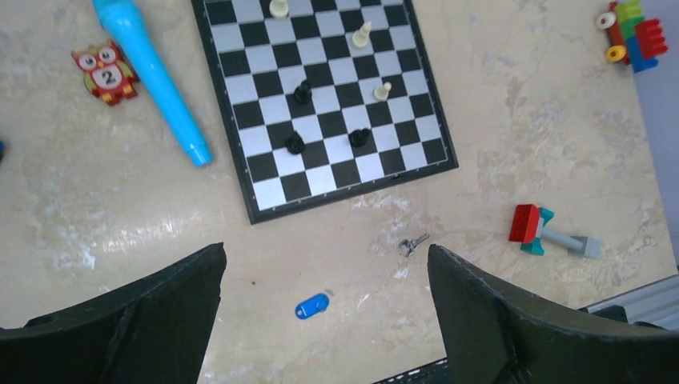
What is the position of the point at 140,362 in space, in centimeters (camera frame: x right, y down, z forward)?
(-5.1, 4.1, 8.4)

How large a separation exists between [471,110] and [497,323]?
0.536m

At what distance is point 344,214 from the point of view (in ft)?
1.618

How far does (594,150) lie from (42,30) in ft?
2.821

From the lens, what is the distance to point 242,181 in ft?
1.448

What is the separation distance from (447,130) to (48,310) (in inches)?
22.36

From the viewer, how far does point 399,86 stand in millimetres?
509

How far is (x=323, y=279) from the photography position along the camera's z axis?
0.479 meters

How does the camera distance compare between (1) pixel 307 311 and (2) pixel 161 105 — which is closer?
(2) pixel 161 105

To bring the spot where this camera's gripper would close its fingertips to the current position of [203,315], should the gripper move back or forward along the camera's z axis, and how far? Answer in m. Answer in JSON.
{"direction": "back", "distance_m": 0.026}

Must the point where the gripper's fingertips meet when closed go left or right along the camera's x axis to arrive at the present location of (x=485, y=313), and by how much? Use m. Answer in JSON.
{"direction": "right", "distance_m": 0.045}

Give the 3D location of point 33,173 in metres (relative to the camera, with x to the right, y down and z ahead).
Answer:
(-0.368, -0.026, 0.401)

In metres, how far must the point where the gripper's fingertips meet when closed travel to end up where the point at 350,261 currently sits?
0.349

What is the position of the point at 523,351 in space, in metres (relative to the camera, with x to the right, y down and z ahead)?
(0.037, 0.033, 0.071)

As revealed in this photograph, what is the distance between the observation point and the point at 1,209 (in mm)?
391

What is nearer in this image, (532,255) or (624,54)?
(532,255)

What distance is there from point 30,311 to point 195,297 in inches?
16.80

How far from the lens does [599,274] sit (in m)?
0.604

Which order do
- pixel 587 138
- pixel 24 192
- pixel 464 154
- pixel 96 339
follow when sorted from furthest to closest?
pixel 587 138
pixel 464 154
pixel 24 192
pixel 96 339

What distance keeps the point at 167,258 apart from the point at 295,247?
0.161 metres

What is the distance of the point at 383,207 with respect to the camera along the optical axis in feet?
1.671

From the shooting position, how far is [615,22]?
630mm

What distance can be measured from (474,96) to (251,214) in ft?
1.323

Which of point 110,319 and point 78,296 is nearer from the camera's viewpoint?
point 110,319

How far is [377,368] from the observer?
1.603 feet

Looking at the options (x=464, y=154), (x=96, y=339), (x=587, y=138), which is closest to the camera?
(x=96, y=339)

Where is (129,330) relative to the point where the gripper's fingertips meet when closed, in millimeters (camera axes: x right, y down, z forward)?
(-42, 7, -69)
